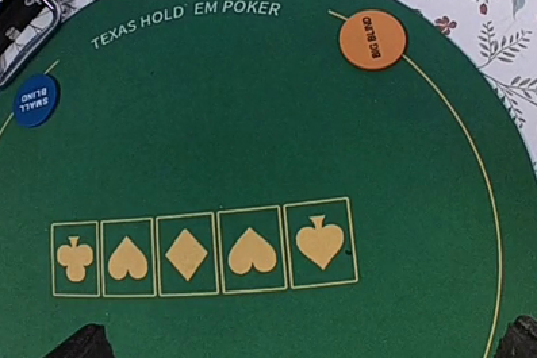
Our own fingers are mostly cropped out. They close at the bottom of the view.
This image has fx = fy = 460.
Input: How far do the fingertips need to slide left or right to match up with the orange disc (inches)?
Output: 2.0 in to the right
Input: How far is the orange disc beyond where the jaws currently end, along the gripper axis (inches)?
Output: 10.2 in
